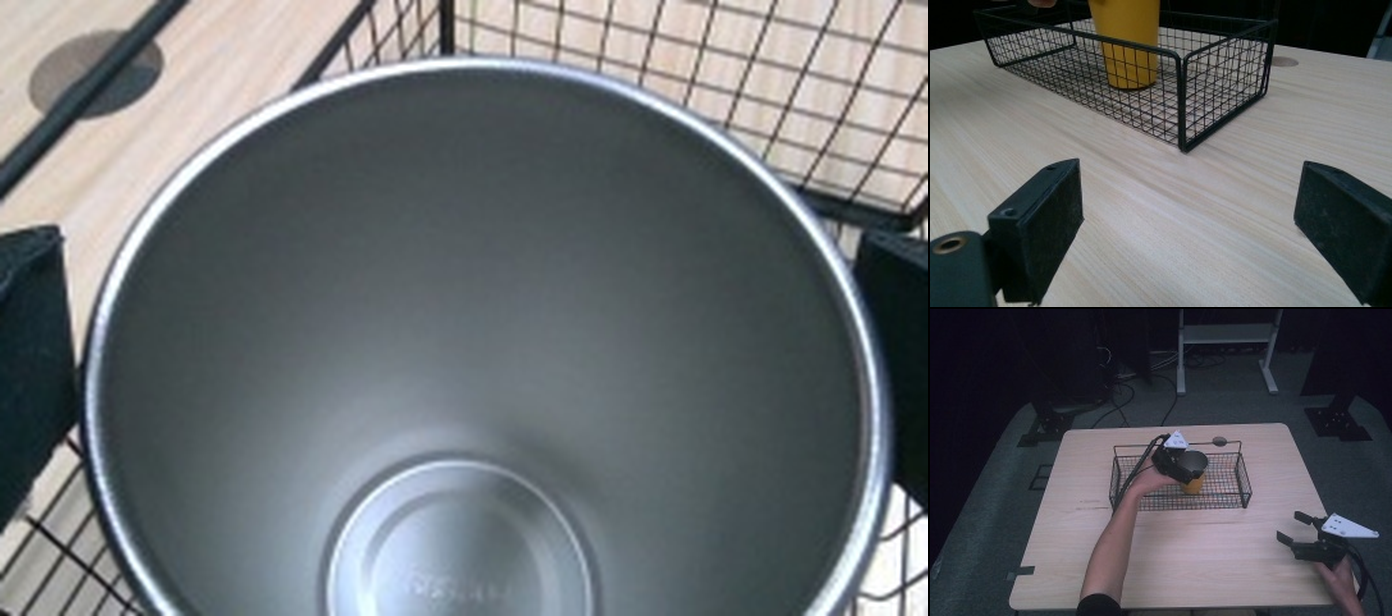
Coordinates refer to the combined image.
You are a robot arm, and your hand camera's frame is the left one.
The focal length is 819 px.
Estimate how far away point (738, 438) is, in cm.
10.9
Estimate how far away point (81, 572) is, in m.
0.19
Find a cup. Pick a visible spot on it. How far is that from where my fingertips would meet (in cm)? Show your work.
Where the fingertips would meet: pixel (448, 257), depth ≈ 11.4 cm
Cup: pixel (482, 373), depth ≈ 15.8 cm
Ahead = object depth - fingertip depth = 15.8 - 11.4 = 4.4 cm
Right of the fingertips ≈ 1.0 cm
Down from the fingertips ≈ 2.6 cm
Straight-line distance = √(ahead² + right² + down²) = √(4.4² + 1.0² + 2.6²) = 5.2 cm
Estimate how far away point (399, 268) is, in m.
0.14
